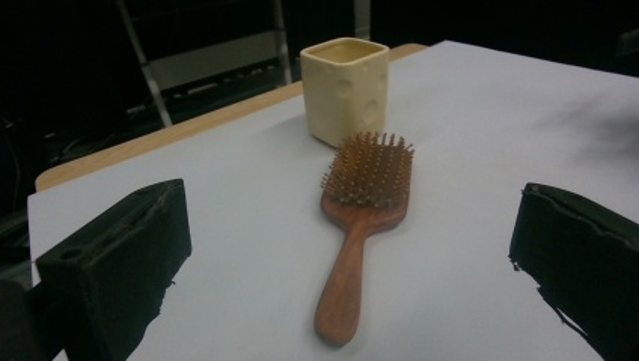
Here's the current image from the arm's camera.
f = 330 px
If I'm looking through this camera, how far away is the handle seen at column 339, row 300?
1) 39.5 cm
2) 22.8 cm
2

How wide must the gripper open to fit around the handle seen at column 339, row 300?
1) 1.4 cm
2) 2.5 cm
2

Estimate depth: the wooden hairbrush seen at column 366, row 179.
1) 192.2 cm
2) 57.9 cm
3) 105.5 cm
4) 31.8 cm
4

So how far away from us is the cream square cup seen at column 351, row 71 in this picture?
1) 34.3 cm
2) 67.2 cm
1

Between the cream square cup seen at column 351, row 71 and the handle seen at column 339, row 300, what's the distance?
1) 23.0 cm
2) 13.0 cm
1

